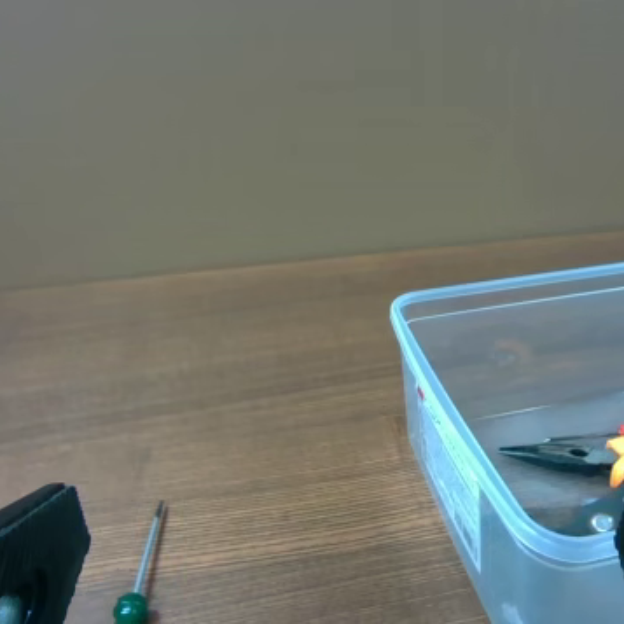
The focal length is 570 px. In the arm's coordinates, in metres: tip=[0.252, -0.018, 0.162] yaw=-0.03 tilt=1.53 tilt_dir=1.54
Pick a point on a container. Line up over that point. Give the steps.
Container: pixel (570, 352)
Spot straight below the gripper: below the image
Gap right in the image ≈ 0.138 m
Gap up in the image ≈ 0.247 m
Image right, in the arm's axes = (cos(yaw), sin(yaw)) = (cos(-0.03), sin(-0.03)) = (1.000, -0.030)
Image up, in the arm's axes = (-sin(yaw), cos(yaw)) = (0.030, 1.000)
Move = gap right × image right + gap up × image up = 0.138 × (1.000, -0.030) + 0.247 × (0.030, 1.000) = (0.145, 0.243) m
Target = tip + move = (0.252, -0.018) + (0.145, 0.243) = (0.397, 0.225) m
Distance to move = √(0.145² + 0.243²) = 0.283 m
Lined up before the move (within 0.02 m)? 0.283 ≥ 0.02, so no
